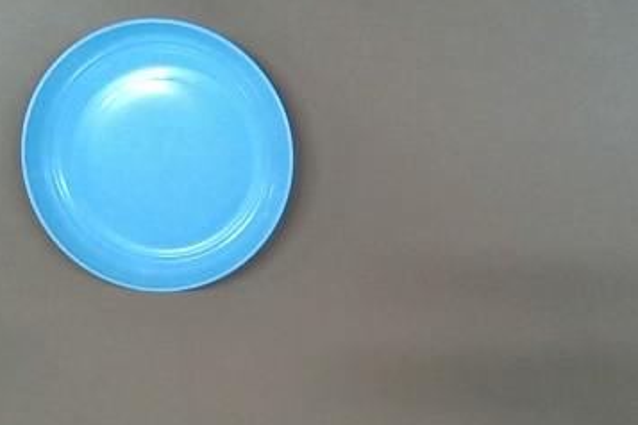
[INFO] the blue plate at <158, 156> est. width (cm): 20.1
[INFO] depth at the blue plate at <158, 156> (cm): 52.3
